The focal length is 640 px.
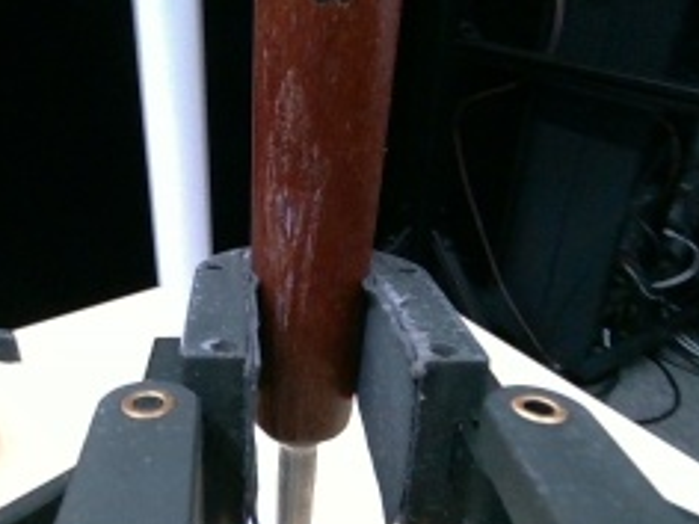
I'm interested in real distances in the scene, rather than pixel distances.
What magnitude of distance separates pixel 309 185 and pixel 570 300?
1.458 m

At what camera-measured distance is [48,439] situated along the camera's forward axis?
475 mm

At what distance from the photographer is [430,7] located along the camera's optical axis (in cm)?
131.9

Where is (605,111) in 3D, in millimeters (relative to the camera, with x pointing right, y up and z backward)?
(467, 282, -1287)

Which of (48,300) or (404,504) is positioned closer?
(404,504)

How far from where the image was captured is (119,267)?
1.161m

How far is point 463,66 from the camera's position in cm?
139.2

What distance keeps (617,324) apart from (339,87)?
63.45 inches

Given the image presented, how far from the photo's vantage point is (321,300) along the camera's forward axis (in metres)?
0.087

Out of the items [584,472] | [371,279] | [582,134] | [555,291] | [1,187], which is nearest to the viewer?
[584,472]

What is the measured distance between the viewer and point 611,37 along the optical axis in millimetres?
1273

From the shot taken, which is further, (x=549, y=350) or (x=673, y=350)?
(x=673, y=350)

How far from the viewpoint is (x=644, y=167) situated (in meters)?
1.280

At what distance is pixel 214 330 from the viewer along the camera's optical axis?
3.07 inches

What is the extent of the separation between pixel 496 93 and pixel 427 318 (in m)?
1.403

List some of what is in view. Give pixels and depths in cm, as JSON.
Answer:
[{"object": "reddish-brown wooden handle", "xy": [321, 167], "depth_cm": 7.9}]

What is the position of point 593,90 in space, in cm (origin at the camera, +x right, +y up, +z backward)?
(40.6, 29.3, -117.1)

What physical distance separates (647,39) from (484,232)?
0.515 m
